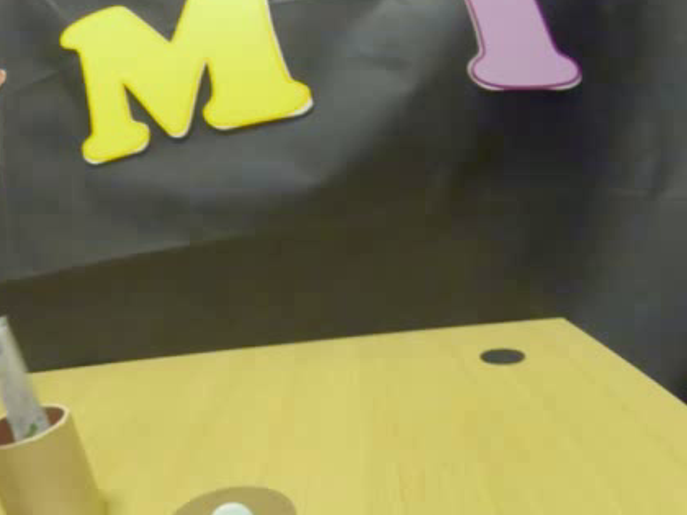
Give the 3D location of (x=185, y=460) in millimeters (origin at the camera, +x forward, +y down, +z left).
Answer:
(407, 196, 135)

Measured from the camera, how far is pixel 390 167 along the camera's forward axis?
2.355 feet

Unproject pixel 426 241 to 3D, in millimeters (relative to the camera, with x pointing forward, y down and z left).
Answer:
(728, -29, -114)

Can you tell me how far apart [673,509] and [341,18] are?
2.501 feet

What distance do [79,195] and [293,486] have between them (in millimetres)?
657

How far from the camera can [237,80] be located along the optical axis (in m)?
0.745

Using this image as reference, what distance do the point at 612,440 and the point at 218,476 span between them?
1.087 ft

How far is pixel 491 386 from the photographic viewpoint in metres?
0.516

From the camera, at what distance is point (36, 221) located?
0.784 metres

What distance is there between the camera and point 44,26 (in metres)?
0.792

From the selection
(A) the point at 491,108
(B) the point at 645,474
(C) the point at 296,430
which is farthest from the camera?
(A) the point at 491,108

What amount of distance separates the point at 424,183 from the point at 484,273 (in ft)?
0.530

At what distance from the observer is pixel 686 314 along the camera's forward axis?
2.160 ft

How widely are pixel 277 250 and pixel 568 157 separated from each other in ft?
1.454

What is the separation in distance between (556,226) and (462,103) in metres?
0.224

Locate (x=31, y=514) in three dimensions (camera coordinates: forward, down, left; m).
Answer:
(0.256, 0.179, 0.201)

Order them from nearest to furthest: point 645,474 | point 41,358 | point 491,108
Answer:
point 645,474 < point 491,108 < point 41,358

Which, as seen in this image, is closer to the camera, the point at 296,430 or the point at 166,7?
the point at 296,430

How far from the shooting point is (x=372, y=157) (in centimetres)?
71.9

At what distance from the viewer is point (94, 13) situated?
777mm

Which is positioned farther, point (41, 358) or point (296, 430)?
point (41, 358)

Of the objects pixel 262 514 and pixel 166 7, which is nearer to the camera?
pixel 262 514

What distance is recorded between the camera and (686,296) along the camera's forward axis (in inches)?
25.85
